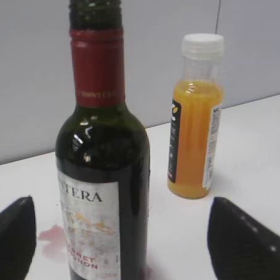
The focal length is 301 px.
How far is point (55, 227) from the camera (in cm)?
34.0
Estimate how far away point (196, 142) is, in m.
0.34
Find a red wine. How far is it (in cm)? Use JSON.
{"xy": [101, 147], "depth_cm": 18.3}
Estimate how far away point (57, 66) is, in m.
0.43
